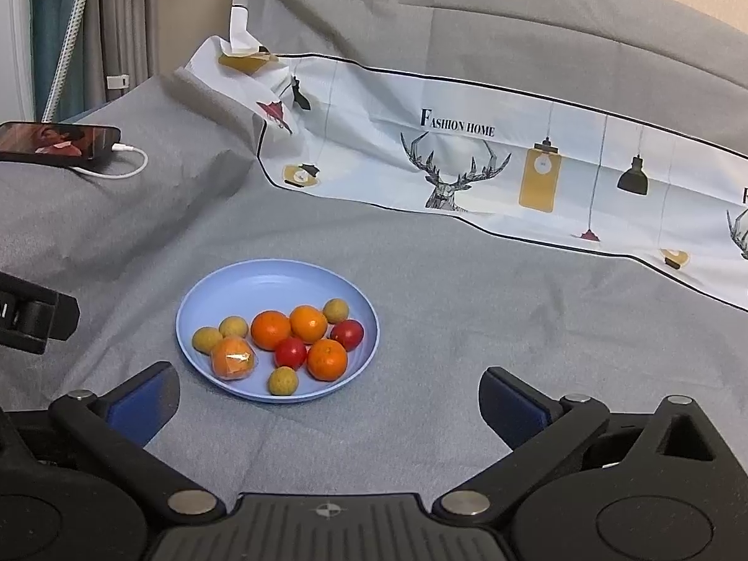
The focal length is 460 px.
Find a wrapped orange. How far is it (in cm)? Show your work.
Location: (233, 358)
Opposite edges: (210, 360), (255, 355)
Size in pixels = sqrt((255 - 210)**2 + (360 - 355)**2) = 45 px
True size ~ 3.9 cm
Distance from the camera = focal length * true size / size in pixels = 460 * 3.9 / 45 = 39.9 cm
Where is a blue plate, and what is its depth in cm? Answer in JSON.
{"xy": [272, 281], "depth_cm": 50.2}
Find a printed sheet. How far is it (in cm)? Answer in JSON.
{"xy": [551, 166], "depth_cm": 68.3}
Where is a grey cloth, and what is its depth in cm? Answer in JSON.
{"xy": [458, 401], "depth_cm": 39.7}
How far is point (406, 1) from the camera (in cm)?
66.2
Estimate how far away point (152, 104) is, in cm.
52.3
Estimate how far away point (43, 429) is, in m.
0.076
